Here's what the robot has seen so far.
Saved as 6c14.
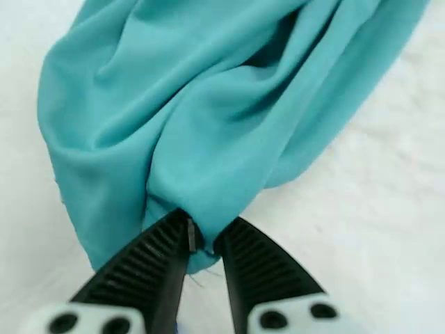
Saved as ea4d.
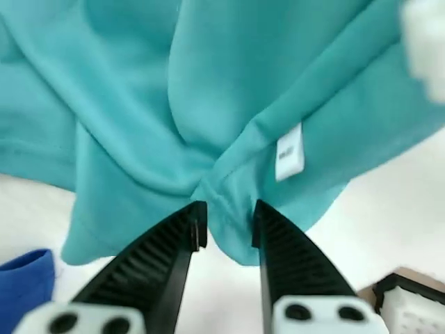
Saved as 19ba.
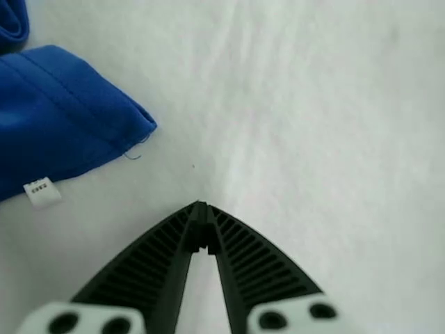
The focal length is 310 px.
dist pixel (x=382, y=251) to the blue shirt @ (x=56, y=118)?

Around 13.4 cm

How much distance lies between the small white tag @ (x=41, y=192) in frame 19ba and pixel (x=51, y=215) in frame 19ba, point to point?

Around 1.2 cm

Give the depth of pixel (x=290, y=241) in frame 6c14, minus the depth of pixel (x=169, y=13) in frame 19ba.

5.0 cm

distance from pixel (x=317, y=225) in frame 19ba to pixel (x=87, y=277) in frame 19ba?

Around 10.6 cm

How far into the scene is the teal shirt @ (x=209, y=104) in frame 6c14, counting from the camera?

Around 13.5 cm

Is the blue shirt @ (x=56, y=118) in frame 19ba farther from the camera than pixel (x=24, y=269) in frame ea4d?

No

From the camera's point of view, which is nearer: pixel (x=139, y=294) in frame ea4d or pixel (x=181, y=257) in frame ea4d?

Pixel (x=139, y=294) in frame ea4d

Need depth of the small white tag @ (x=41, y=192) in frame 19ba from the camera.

Around 14.0 cm

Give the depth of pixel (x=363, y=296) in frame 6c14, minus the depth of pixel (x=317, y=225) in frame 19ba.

4.6 cm

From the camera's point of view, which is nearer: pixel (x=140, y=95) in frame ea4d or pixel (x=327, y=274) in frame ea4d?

Pixel (x=327, y=274) in frame ea4d

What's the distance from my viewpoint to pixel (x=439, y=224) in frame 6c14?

Around 15.9 cm

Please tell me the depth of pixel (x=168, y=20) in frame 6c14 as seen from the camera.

Around 14.1 cm

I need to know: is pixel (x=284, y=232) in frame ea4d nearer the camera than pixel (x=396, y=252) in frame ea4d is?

Yes

